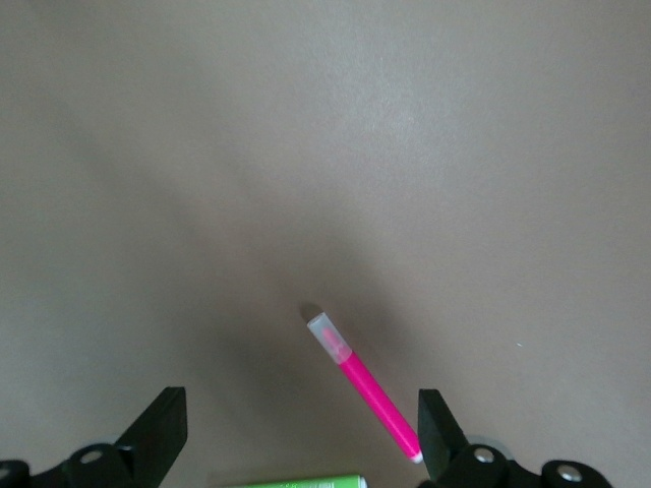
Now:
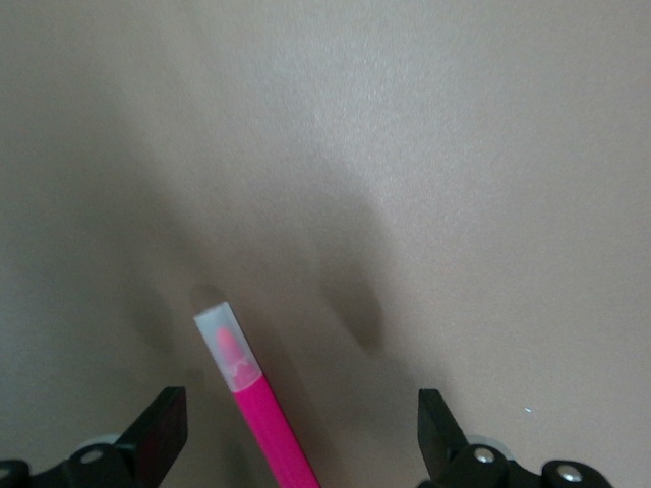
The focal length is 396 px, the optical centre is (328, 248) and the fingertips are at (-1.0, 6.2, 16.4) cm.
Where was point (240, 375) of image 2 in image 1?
[340, 353]
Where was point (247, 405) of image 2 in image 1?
[349, 371]
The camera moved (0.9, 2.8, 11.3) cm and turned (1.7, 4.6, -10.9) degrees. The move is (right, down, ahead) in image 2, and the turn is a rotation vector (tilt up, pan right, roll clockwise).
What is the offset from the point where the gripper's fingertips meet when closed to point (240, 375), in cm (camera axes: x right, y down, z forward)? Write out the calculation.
Match in image 1: (340, 353)
Lens distortion: small
Corrected for the turn = (340, 353) rotated by (-1.7, -4.6, 10.9) degrees = (287, 363)
Parallax in x = 287 - 240 = 47 px
Pixels from centre = 287 - 328 = -41 px
Depth = (focal length * move right - pixels from centre * move ahead) / parallax = (396 * 0.9 - (-41) * 11.3) / 47 = (356.4 - (-463.3)) / 47 = 819.7 / 47 = 17.4 cm
Right of the camera = (x - centre x) * depth / focal length = (240 - 328) * 17.4 / 396 = -3.9 cm
Down from the camera = (y - centre y) * depth / focal length = (375 - 248) * 17.4 / 396 = 5.6 cm
From the fingertips = (right, down, depth) - fingertips = (-3.9, 5.6, 17.4) - (-1.0, 6.2, 16.4) = (-2.9, -0.6, 1.0) cm
Is that point where the fingertips would close? maybe
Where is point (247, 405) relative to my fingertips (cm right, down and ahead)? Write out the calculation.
Match in image 1: (349, 371)
Lens distortion: small
Corrected for the turn = (349, 371) rotated by (-1.7, -4.6, 10.9) degrees = (292, 383)
Parallax in x = 292 - 247 = 45 px
Pixels from centre = 292 - 328 = -36 px
Depth = (focal length * move right - pixels from centre * move ahead) / parallax = (396 * 0.9 - (-36) * 11.3) / 45 = (356.4 - (-406.8)) / 45 = 763.2 / 45 = 17.0 cm
Right of the camera = (x - centre x) * depth / focal length = (247 - 328) * 17.0 / 396 = -3.5 cm
Down from the camera = (y - centre y) * depth / focal length = (405 - 248) * 17.0 / 396 = 6.7 cm
From the fingertips = (right, down, depth) - fingertips = (-3.5, 6.7, 17.0) - (-1.0, 6.2, 16.4) = (-2.5, 0.5, 0.6) cm
Is that point where the fingertips would close? maybe
